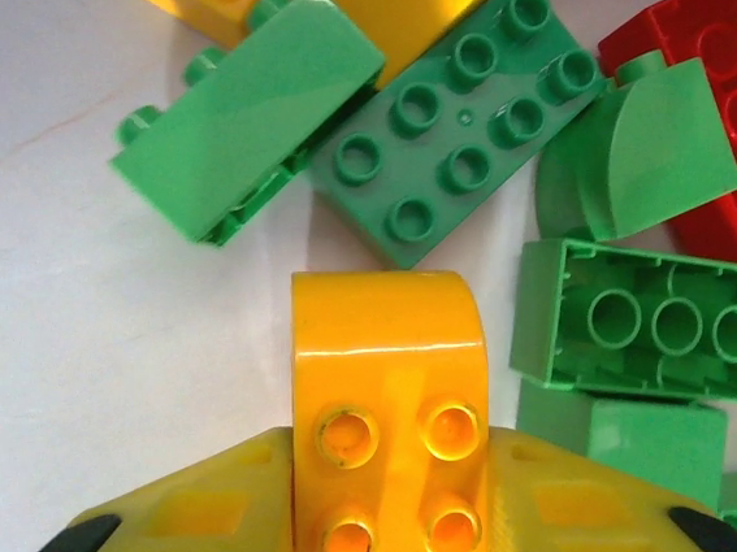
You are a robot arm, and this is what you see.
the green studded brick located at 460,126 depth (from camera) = 10.4 cm.
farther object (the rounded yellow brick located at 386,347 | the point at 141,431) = The point at 141,431.
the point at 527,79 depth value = 10.6 cm.
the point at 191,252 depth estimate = 11.6 cm.
